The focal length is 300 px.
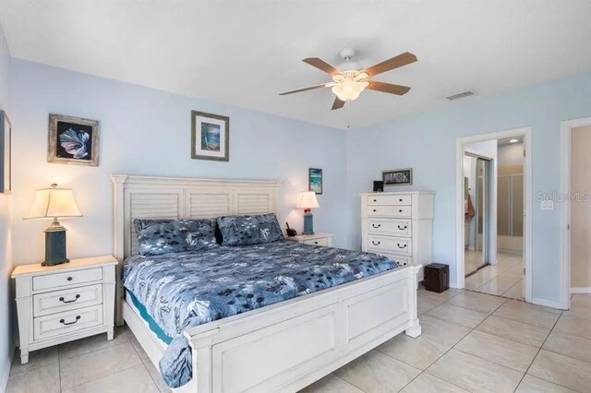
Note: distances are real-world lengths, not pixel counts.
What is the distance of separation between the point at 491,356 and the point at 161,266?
270 cm

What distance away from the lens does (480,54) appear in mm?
2695

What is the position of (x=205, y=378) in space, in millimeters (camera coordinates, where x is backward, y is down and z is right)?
(-1429, 876, -432)

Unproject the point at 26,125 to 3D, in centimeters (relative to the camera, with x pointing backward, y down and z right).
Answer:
(-269, -65, -243)

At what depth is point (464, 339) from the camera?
263 cm

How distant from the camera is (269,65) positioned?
287 centimetres

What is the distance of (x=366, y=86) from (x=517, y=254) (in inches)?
236

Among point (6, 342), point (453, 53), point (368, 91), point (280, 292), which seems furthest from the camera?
point (368, 91)

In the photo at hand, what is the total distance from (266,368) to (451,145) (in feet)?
12.6

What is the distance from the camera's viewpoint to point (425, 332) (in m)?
2.76

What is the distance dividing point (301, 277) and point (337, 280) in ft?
0.99

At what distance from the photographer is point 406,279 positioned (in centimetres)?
268

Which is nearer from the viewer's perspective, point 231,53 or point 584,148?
point 231,53

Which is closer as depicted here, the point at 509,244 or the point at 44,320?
the point at 44,320

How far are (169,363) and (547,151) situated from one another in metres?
4.20

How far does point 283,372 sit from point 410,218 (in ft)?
9.74

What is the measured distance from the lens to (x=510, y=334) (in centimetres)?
271

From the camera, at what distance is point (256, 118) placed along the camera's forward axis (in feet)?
14.0

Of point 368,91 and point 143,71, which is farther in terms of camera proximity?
point 368,91

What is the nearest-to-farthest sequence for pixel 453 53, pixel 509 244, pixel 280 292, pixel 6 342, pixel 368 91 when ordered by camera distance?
1. pixel 280 292
2. pixel 6 342
3. pixel 453 53
4. pixel 368 91
5. pixel 509 244

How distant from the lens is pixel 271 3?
1.97 metres

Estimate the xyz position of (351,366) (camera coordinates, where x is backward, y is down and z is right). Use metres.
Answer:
(-2.22, 1.27, 0.42)

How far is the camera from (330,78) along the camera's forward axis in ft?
10.4
